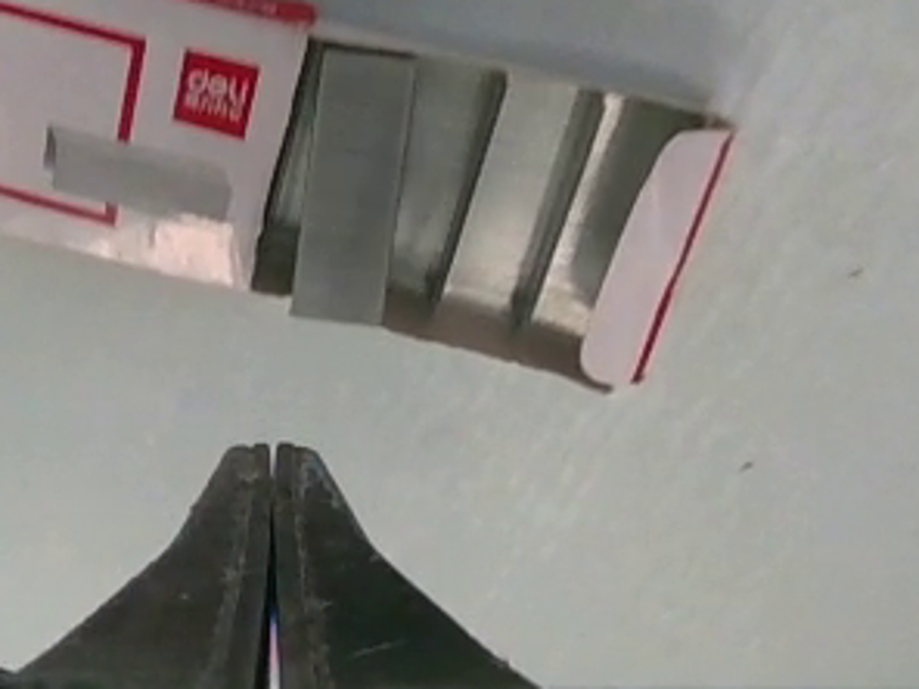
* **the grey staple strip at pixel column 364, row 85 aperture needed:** 0.012 metres.
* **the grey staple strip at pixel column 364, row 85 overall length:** 0.037 metres.
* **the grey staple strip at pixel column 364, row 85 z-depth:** 0.156 metres.
